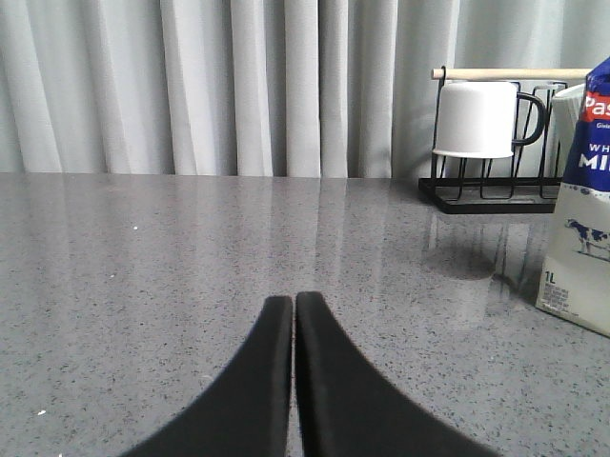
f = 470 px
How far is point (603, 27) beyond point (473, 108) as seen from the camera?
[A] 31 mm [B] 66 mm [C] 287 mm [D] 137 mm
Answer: [D]
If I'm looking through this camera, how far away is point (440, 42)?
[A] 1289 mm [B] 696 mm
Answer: [B]
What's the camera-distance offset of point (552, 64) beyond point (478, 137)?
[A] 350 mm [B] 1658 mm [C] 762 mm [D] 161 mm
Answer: [D]
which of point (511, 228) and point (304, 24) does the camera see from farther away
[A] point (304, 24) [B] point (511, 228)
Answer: [A]
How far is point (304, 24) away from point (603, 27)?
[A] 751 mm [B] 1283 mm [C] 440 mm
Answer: [C]
